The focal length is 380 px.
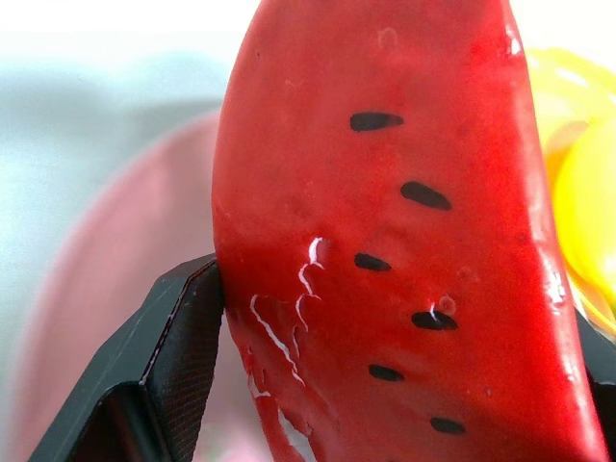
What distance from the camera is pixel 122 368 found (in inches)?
2.37

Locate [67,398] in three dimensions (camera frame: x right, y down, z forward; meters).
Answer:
(-0.037, 0.025, 0.058)

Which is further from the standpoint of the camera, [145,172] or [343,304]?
[145,172]

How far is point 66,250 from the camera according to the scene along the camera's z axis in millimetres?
96

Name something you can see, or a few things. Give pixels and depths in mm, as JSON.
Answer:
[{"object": "wedge", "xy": [394, 242], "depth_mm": 61}]

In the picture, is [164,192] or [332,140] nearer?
[332,140]

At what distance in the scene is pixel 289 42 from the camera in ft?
0.22

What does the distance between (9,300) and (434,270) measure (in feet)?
0.35

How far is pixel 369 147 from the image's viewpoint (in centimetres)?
6.2

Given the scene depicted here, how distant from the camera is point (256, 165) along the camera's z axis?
75mm

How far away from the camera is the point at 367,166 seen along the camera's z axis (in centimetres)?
6.2

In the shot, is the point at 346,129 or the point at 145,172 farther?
the point at 145,172

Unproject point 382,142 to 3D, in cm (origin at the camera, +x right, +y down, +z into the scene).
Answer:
(1.2, -1.5, 6.0)

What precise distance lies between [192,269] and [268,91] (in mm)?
40

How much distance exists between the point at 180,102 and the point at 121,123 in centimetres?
2.5

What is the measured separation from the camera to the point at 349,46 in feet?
0.20

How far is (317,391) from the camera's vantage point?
77 millimetres
